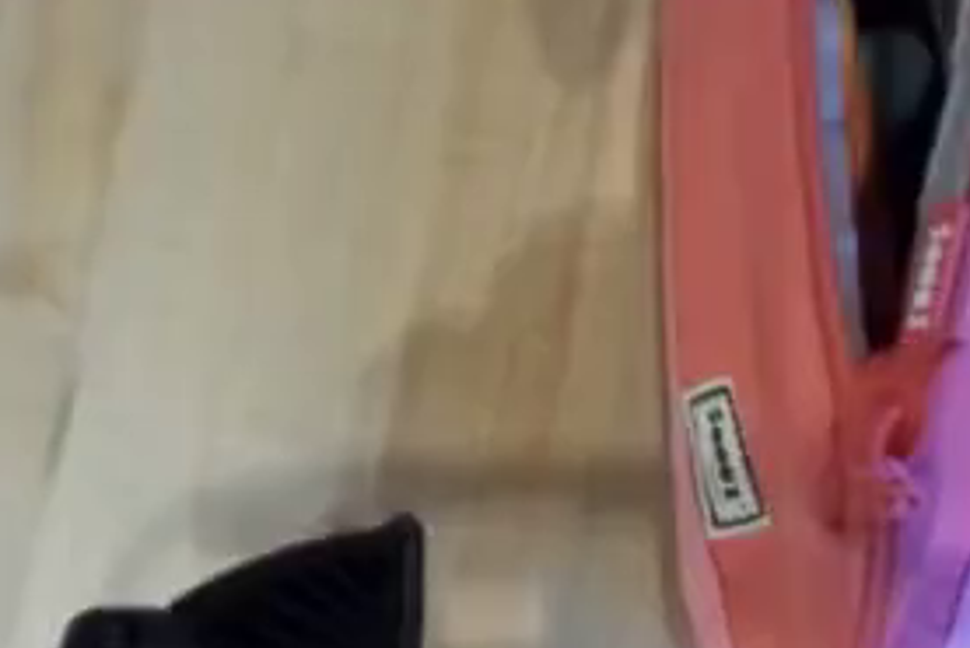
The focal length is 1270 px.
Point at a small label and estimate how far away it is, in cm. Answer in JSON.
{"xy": [730, 492], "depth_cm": 29.3}
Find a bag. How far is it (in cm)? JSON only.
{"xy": [845, 36], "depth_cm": 26.6}
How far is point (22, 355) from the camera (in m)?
0.36
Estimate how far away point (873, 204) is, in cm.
27.1
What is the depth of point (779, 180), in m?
0.27
